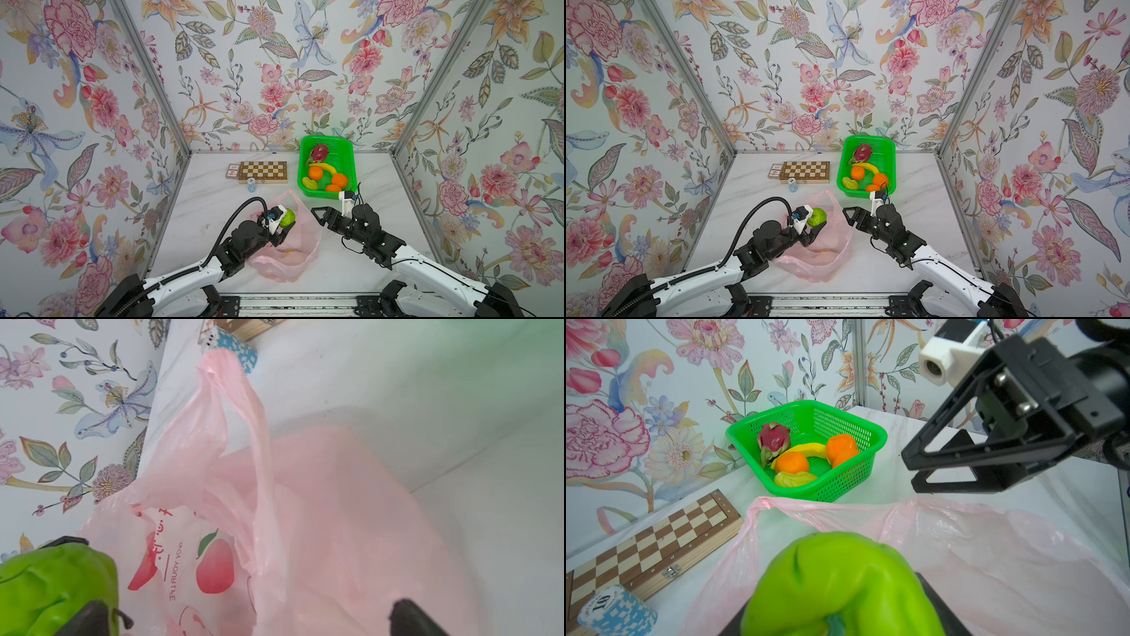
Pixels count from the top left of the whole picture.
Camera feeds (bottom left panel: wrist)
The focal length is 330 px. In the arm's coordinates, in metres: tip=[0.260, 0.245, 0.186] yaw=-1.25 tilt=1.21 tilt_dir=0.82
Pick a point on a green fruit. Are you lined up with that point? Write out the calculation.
Green fruit: at (29, 611)
Spot straight below the gripper: (481, 617)
Offset right in the picture: about -0.105 m
Offset up in the picture: about 0.003 m
Picture right, in the arm's axes = (cos(yaw), sin(yaw)) = (cos(-1.25), sin(-1.25)) = (0.315, -0.949)
Picture up, in the arm's axes = (-sin(yaw), cos(yaw)) = (0.949, 0.315)
Move = offset right * picture right + offset up * picture up = -0.105 * (0.315, -0.949) + 0.003 * (0.949, 0.315) = (-0.030, 0.101) m
New position = tip + move = (0.260, 0.245) + (-0.030, 0.101) = (0.230, 0.346) m
Distance to move = sqrt((-0.030)^2 + 0.101^2) = 0.105 m
Lined up (within 0.02 m)? 0.105 >= 0.02, so no
